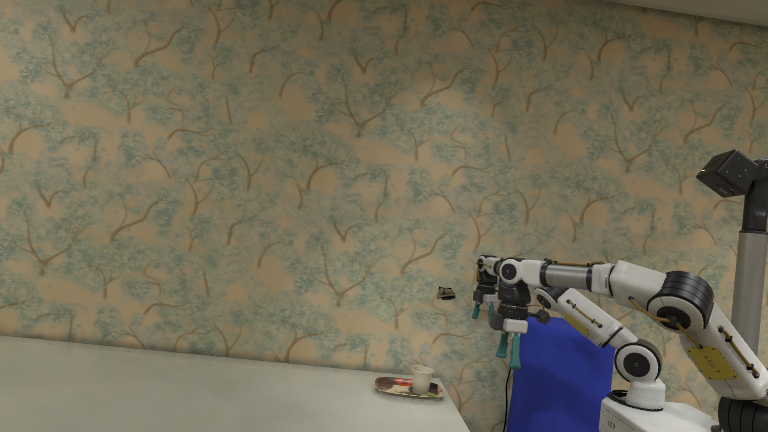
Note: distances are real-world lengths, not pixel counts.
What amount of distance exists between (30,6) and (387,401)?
186.4 centimetres

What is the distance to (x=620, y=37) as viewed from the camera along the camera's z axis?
1810 mm

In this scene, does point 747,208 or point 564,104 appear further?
point 564,104

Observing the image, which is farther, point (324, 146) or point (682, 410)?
point (324, 146)

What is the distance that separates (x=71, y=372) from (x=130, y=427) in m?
0.441

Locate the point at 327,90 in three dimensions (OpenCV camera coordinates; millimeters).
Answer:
(-212, -471, 1722)

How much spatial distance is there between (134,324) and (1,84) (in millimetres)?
980

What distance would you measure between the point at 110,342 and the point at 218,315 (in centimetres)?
38.9

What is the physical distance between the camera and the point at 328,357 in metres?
1.702

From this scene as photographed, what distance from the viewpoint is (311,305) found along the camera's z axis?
5.582 feet

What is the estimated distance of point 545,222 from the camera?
1772 mm

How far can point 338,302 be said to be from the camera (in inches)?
67.27

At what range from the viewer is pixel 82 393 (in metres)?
1.227

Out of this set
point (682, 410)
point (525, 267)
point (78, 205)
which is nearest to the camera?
point (525, 267)

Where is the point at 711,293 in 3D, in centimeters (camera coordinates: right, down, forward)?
(56.8, 13.4, 79.5)

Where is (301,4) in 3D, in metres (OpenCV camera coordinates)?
(-0.310, -0.794, 1.722)

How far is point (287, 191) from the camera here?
170.4cm

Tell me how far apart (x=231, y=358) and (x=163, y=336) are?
258 mm

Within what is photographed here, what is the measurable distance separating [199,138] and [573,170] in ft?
4.667

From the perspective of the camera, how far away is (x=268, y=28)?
5.615 ft

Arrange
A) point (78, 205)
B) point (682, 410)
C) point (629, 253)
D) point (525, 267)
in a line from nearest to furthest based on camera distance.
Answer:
point (525, 267) < point (682, 410) < point (78, 205) < point (629, 253)

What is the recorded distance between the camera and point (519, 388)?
147.6cm

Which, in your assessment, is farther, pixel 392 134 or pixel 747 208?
pixel 392 134
